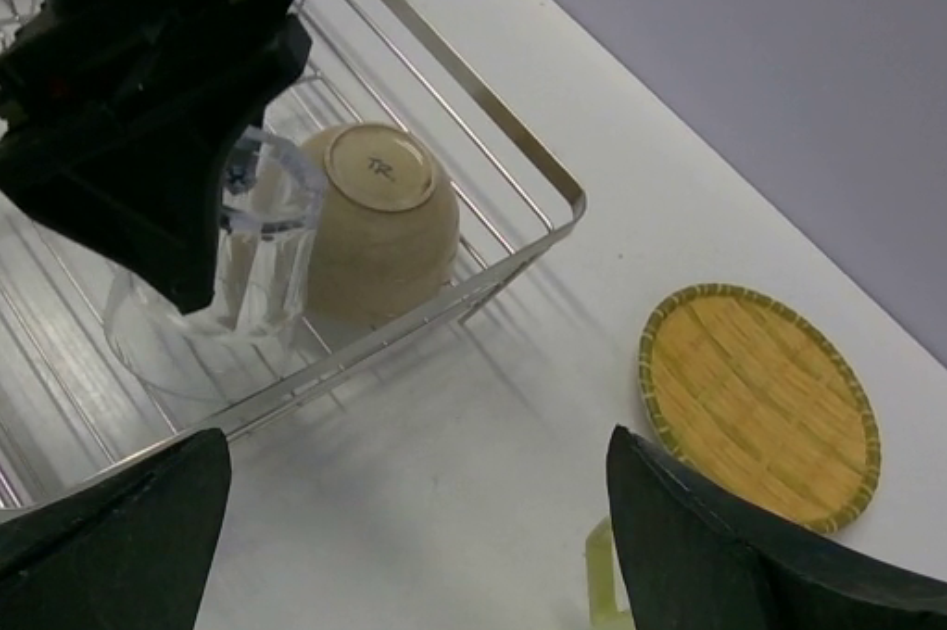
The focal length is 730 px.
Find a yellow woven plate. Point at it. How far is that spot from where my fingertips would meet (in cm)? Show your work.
Where the fingertips would meet: at (414, 449), depth ≈ 14.9 cm
Yellow woven plate: at (753, 399), depth ≈ 48.6 cm
Forward = object depth - fingertip depth = 48.6 - 14.9 = 33.7 cm
Right of the fingertips ≈ 21.4 cm
Down from the fingertips ≈ 0.9 cm
Total distance = √(forward² + right² + down²) = √(33.7² + 21.4² + 0.9²) = 39.9 cm
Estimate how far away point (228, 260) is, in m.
0.292
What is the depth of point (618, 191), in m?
0.559
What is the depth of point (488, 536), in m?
0.390
